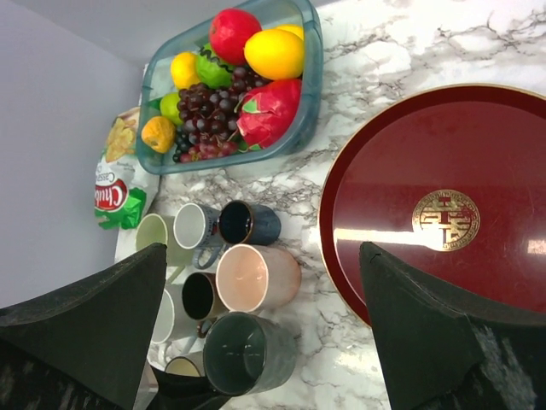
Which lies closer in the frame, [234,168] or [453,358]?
[453,358]

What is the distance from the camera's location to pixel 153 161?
605 mm

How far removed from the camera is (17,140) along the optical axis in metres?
0.62

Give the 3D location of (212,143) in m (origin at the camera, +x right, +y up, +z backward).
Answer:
(-0.097, 0.098, -0.513)

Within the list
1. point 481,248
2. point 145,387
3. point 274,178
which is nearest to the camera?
point 145,387

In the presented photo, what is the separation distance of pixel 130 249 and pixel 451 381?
29.26 inches

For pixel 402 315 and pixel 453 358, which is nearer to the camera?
pixel 453 358

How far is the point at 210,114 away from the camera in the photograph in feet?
1.68

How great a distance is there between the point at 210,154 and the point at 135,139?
203 millimetres

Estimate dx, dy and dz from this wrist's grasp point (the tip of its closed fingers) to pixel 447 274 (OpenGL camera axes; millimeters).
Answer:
(198, -56, -222)

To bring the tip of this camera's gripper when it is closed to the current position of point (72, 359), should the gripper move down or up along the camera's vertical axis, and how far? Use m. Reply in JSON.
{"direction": "down", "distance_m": 0.017}

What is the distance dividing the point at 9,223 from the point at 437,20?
0.78 m

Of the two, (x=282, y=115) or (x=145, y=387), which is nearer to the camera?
(x=145, y=387)

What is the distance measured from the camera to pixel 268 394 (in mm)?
484

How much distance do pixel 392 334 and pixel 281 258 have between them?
0.35 metres

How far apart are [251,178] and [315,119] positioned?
0.465 ft

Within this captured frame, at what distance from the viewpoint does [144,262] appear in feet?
0.41

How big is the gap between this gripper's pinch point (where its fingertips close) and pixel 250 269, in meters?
0.34

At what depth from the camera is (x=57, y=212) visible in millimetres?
685

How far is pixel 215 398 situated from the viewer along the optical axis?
0.38m

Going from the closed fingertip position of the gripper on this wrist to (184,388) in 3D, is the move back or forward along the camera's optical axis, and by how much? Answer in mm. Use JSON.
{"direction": "forward", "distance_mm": 216}

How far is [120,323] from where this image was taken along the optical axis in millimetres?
104

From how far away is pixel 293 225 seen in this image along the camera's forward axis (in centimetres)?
49.8

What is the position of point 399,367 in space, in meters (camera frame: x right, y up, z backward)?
(0.038, -0.049, -0.101)

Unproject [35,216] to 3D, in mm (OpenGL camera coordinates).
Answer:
(-473, -19, -653)

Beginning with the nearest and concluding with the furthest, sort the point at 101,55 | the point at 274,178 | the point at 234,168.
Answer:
the point at 274,178
the point at 234,168
the point at 101,55

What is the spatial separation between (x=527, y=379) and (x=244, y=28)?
0.51 m
